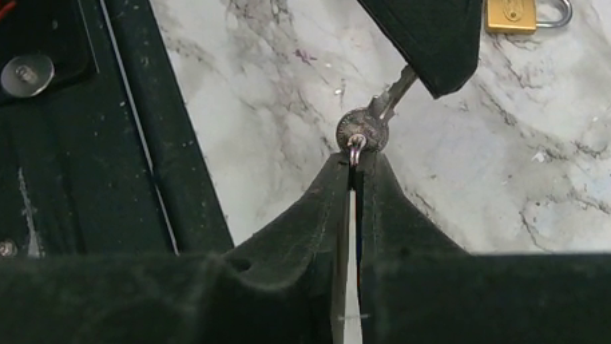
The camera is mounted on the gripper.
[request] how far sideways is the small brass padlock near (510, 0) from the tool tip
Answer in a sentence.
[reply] The left/right displacement of the small brass padlock near (510, 0) relative to the tool tip is 8.8cm right.
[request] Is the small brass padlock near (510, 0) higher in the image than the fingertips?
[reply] Yes.
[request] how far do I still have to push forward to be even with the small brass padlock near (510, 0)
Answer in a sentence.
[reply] The remaining forward travel before the fingers are even with the small brass padlock near (510, 0) is 18.1cm.
